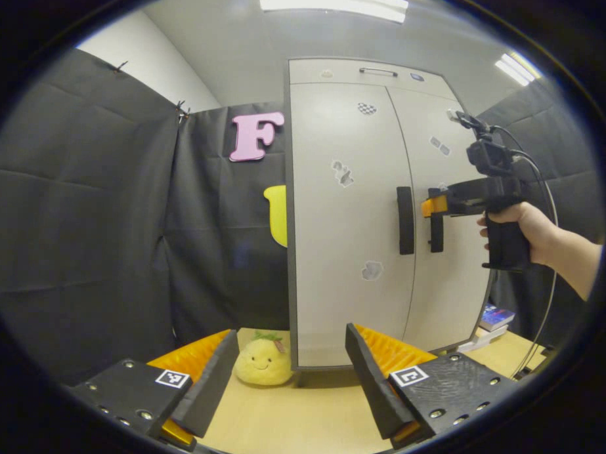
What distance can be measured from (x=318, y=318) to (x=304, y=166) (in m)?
0.367

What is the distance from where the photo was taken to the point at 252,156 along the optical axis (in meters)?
0.948

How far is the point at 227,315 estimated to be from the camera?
0.919 metres

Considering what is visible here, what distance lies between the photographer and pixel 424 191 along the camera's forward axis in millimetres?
398

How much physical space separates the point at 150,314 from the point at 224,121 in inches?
44.74

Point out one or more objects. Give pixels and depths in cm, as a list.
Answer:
- yellow plush toy (263, 367): 44.1 cm

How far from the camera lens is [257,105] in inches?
38.83

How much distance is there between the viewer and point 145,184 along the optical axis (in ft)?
2.372

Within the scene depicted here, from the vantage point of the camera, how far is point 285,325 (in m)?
0.919

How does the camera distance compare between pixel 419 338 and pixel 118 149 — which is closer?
pixel 419 338

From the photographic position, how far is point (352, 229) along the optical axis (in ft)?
1.350

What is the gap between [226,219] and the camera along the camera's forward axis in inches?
35.98

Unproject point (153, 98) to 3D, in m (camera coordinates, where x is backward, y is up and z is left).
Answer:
(-0.701, 0.797, 0.785)

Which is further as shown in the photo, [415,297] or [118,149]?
[118,149]

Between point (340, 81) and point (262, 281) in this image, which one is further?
point (262, 281)

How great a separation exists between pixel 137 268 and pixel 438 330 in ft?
3.436

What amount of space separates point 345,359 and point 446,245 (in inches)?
15.20

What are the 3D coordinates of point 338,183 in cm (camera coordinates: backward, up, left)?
(-41.3, 10.0, -7.3)
